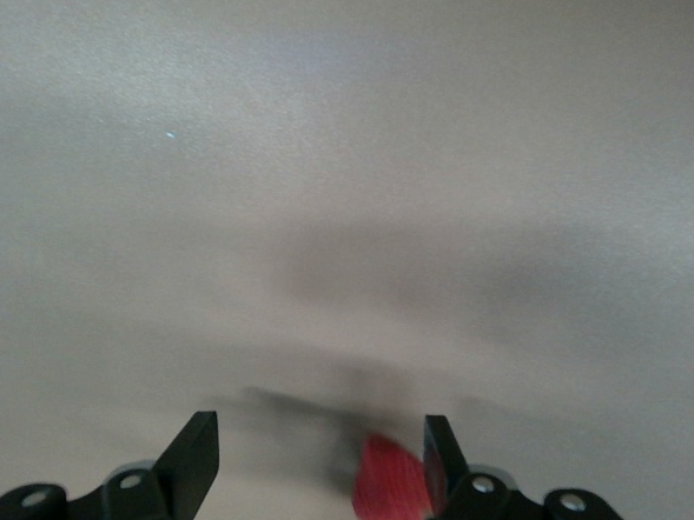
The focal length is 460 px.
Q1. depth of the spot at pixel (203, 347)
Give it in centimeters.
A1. 17.7 centimeters.

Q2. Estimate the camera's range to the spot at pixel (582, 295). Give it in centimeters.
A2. 16.7 centimeters.

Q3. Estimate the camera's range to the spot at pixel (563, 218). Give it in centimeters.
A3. 16.2 centimeters.

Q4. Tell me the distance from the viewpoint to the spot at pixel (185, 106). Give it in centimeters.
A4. 16.1 centimeters.

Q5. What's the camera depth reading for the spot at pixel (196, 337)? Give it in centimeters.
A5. 17.7 centimeters.

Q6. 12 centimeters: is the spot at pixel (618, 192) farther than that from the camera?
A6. Yes.

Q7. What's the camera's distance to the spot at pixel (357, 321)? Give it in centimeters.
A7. 17.3 centimeters.

